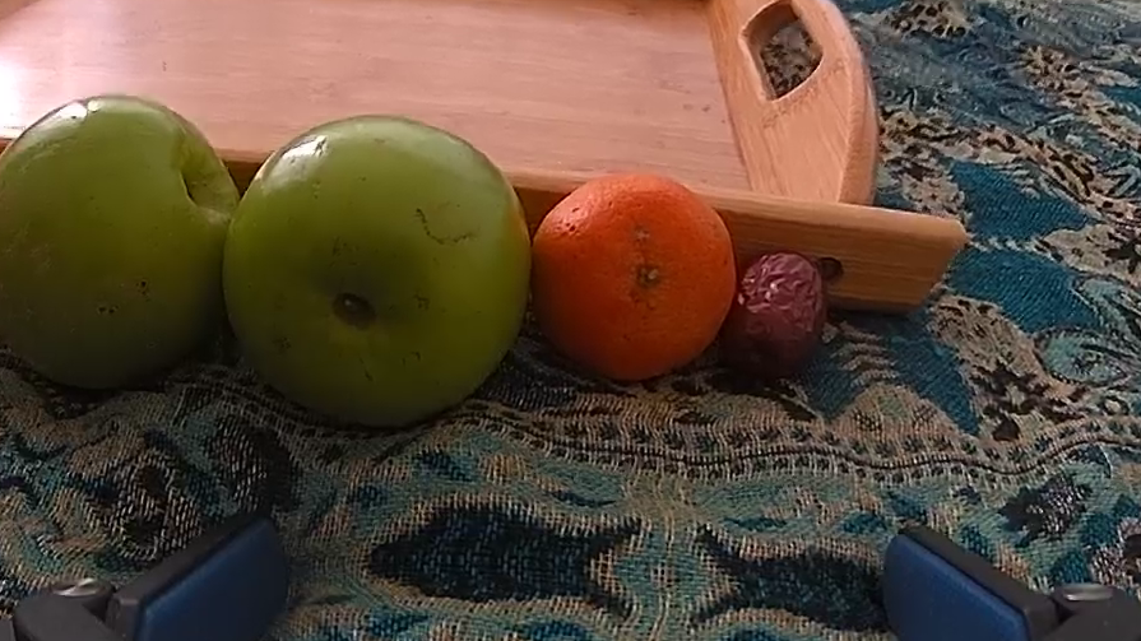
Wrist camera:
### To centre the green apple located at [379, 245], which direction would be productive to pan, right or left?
Left

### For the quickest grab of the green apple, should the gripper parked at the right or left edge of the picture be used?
Left

